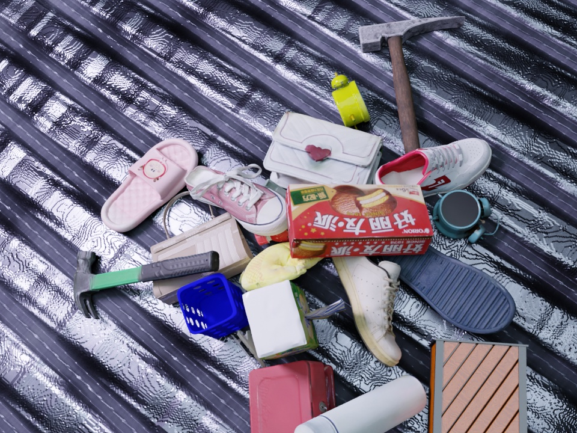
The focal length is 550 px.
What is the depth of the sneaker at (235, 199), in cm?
99.3
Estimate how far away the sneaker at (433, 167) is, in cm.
101.1
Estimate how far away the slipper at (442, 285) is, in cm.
96.5
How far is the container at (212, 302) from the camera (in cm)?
95.2
